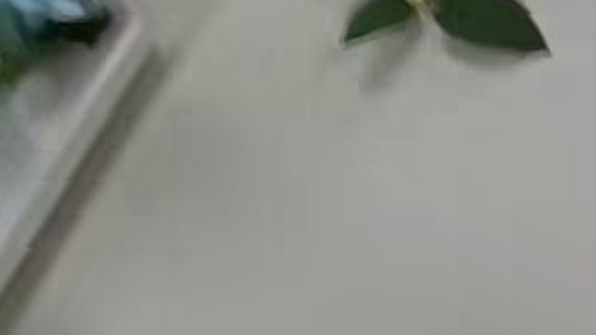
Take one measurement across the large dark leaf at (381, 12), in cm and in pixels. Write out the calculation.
Physical span ≈ 4.0 cm
Edges: (349, 23), (409, 4)
Span in pixels = √((409 - 349)² + (23 - 4)²) = 63 px
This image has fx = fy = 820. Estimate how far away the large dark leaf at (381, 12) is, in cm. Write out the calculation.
Depth = focal length · physical span / span in pixels = 820 · 4.0 / 63 = 52.1 cm
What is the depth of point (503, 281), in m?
0.445
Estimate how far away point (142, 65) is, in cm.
66.5
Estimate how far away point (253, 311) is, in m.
0.530
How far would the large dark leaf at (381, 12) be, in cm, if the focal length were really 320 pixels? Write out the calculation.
Depth = focal length · physical span / span in pixels = 320 · 4.0 / 63 = 20.3 cm
